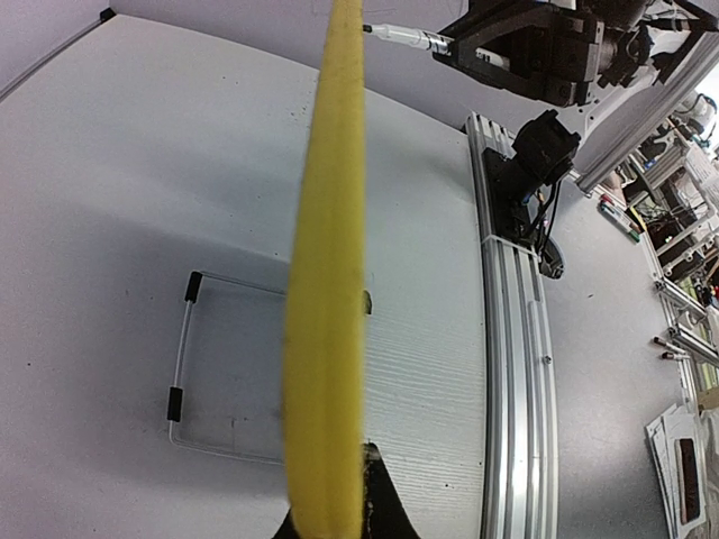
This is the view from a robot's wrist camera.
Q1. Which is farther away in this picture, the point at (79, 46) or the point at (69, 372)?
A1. the point at (79, 46)

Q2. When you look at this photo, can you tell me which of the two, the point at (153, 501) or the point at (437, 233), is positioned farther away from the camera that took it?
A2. the point at (437, 233)

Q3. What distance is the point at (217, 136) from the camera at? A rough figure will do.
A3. about 0.44 meters

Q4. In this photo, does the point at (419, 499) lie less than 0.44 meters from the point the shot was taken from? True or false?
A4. true

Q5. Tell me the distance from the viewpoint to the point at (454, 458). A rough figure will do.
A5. about 0.33 meters

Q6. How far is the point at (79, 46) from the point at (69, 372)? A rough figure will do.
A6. about 0.53 meters

